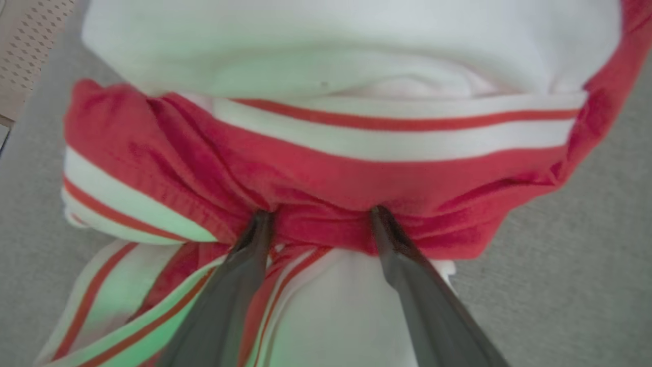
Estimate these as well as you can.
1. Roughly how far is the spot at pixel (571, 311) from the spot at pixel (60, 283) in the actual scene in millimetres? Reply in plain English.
Around 247 millimeters, point to point.
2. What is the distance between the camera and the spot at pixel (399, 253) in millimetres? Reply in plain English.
About 78 millimeters.
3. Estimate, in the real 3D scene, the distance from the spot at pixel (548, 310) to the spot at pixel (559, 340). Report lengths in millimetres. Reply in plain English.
Just about 16 millimeters.
